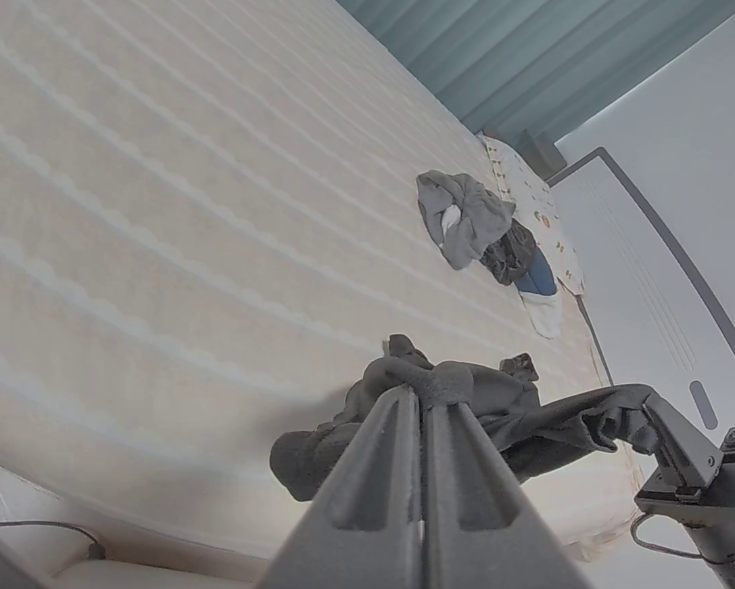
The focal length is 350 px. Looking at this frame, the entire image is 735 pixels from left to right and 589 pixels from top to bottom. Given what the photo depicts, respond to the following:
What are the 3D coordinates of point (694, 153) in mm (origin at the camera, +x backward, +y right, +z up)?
(-969, 1329, 508)

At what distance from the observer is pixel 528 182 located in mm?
1215

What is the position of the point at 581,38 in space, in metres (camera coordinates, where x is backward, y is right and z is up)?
(-1.194, 1.032, 1.209)

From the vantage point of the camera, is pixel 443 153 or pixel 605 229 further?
pixel 605 229

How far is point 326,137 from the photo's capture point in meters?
0.556

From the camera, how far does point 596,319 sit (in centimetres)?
112.0

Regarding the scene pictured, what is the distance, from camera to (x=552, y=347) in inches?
33.17

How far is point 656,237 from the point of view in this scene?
3.330 ft

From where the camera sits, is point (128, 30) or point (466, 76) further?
point (466, 76)

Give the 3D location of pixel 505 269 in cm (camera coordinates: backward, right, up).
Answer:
(-76.7, 31.5, 5.1)

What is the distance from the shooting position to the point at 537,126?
5.335 ft

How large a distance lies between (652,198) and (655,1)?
106.1 cm

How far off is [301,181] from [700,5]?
2.206 meters

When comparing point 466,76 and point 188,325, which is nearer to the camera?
point 188,325

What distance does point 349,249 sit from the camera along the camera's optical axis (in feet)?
1.569

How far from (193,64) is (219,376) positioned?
1.327 ft

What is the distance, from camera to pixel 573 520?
0.549m

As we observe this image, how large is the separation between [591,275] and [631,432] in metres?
1.254

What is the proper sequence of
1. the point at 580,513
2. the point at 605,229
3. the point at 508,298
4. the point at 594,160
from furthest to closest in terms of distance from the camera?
the point at 594,160 > the point at 605,229 > the point at 508,298 > the point at 580,513

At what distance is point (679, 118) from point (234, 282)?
1844mm

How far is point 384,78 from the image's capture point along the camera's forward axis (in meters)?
0.917

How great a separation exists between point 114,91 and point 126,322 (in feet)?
0.831

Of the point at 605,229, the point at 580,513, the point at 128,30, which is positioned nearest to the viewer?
the point at 128,30
